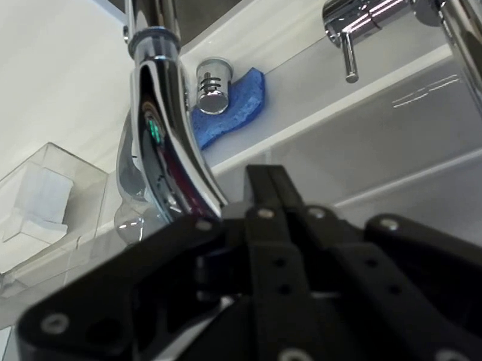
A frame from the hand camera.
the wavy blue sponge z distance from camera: 52.1 centimetres
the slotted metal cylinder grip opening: 3.9 centimetres
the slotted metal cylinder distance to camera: 51.9 centimetres
